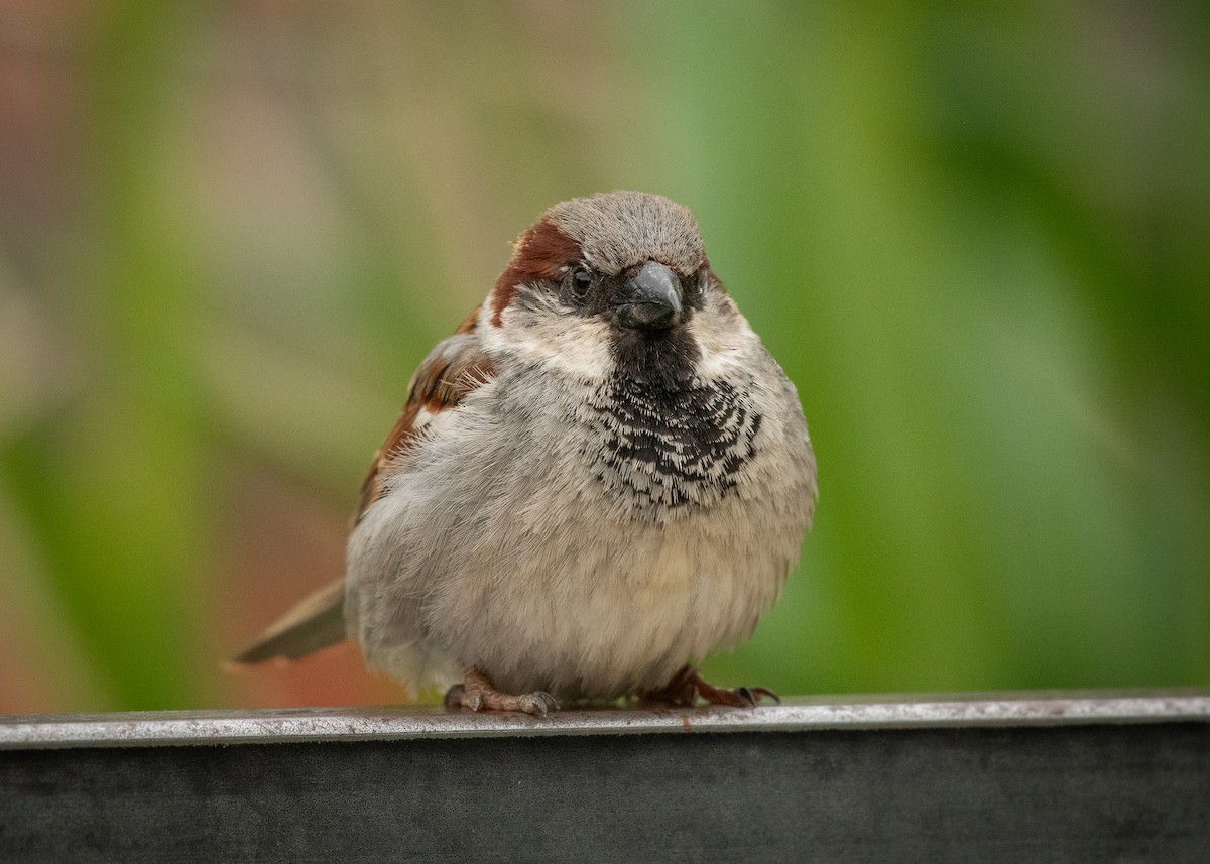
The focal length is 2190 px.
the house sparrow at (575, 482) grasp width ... 7.0 cm
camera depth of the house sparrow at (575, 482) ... 35.2 cm
